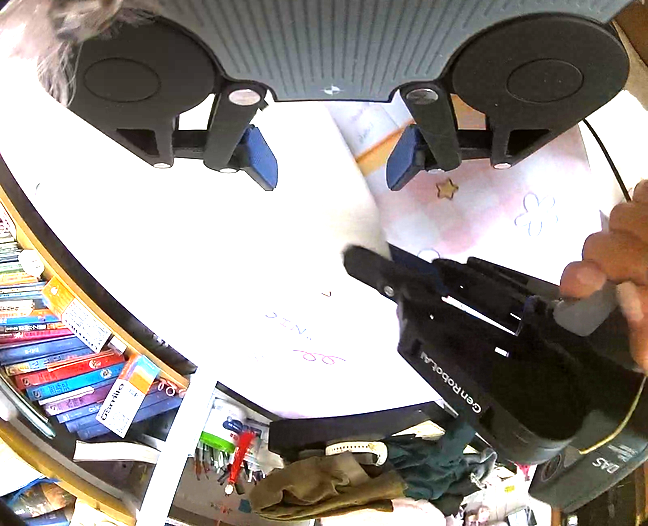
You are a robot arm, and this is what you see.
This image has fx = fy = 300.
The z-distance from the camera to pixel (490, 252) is 221 mm.
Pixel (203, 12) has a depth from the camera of 33 mm.
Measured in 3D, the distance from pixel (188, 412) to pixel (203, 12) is 541 mm.
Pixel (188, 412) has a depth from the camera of 419 mm.
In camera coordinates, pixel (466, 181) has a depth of 187 mm.
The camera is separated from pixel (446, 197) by 197 mm.
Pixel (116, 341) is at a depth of 394 mm.
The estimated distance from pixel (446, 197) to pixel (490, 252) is 65 mm.
